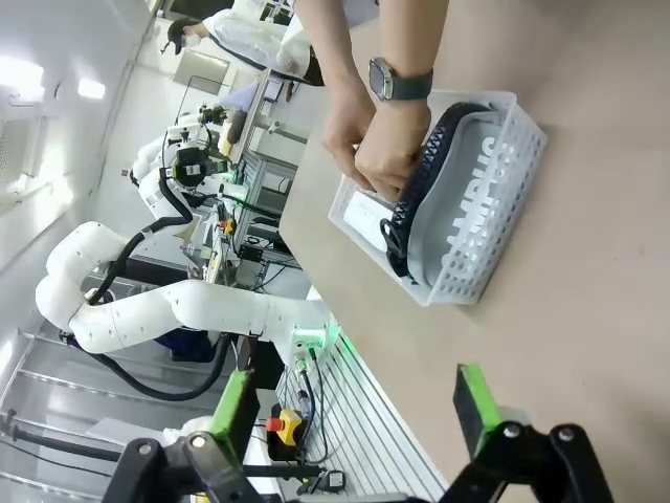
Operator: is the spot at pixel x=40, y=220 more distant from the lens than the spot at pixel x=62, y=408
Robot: yep
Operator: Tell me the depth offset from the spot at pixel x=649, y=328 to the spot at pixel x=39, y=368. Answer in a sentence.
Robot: My estimate is 8 feet.
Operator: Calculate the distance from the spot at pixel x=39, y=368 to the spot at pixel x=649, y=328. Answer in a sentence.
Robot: I get 13 feet.
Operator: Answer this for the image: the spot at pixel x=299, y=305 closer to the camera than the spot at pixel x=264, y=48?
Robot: yep
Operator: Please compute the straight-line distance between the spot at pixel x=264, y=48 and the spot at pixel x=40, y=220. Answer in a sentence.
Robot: It's about 9 feet.
